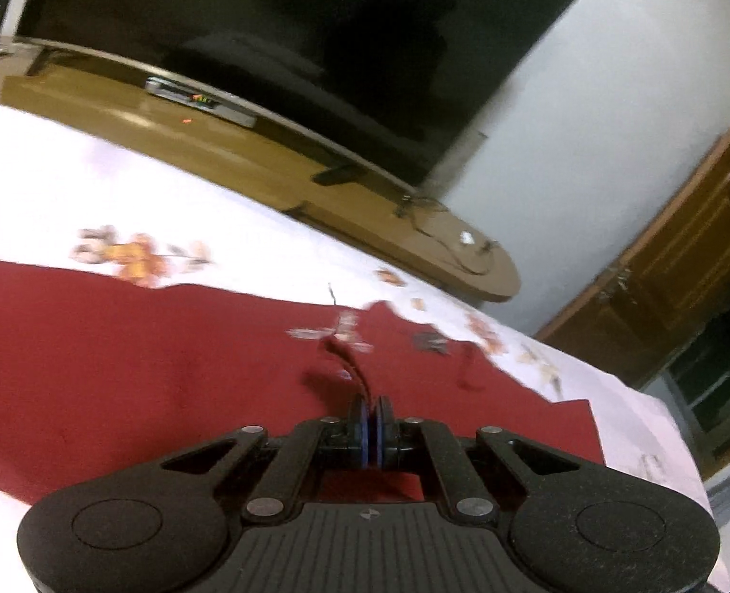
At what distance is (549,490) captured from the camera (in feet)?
0.191

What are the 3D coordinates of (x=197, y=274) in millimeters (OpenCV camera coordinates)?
(-114, -16, 226)

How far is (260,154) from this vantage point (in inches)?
25.48

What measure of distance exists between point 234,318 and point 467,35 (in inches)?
27.98

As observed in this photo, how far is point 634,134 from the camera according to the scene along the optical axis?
93.3cm

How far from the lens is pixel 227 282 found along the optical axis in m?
0.238

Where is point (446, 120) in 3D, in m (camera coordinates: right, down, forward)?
(0.173, -0.382, 0.696)

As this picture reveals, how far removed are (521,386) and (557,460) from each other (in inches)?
12.41

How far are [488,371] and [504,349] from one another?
0.324 ft

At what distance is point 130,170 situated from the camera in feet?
0.837

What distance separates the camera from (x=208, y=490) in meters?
0.060

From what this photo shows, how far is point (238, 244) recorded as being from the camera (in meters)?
0.275

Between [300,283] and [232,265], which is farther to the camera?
[300,283]

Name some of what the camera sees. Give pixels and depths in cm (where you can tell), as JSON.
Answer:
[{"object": "white floral bedsheet", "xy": [59, 188]}, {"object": "dark red sweater", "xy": [179, 361], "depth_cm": 17.2}]

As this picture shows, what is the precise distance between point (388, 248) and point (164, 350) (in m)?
0.555

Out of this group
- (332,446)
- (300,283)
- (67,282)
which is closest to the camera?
(332,446)

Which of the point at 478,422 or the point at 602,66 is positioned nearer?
the point at 478,422

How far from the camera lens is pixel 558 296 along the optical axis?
1.398m
